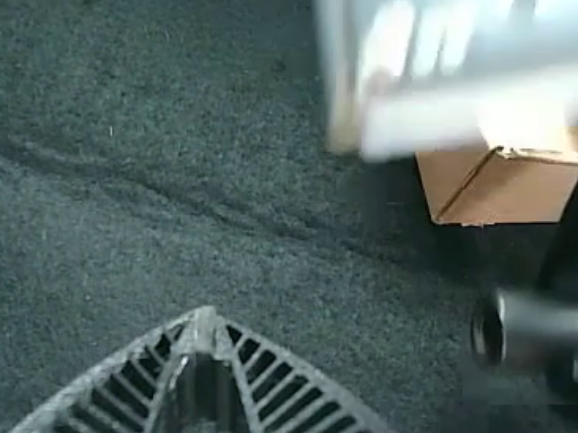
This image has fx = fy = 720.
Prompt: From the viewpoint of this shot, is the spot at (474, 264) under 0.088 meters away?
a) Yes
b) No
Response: b

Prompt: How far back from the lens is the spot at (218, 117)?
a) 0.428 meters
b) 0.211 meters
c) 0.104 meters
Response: b

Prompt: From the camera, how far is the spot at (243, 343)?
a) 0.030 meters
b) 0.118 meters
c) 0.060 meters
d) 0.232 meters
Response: b

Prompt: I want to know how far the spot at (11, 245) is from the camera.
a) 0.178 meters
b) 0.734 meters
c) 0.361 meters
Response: a

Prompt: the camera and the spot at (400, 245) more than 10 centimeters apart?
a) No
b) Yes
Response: b

